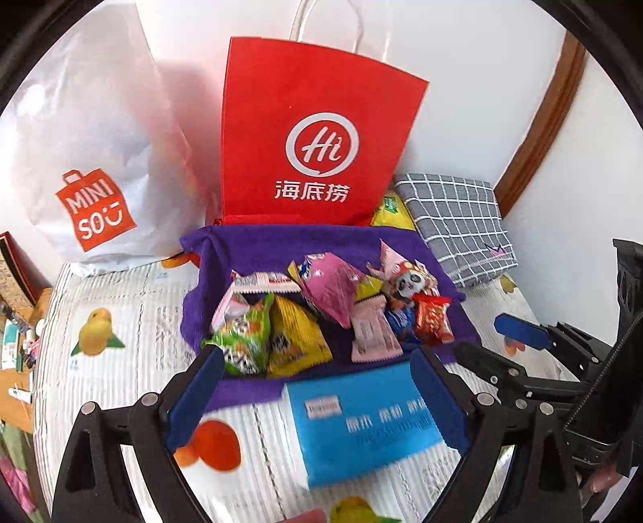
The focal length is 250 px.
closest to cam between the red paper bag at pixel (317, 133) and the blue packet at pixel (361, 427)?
the blue packet
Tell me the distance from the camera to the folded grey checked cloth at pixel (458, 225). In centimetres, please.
42.8 cm
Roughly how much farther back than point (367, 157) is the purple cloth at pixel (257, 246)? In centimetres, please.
4.7 cm
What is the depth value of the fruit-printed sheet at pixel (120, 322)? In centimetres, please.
22.0 cm
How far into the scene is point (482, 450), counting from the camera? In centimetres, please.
4.4 cm
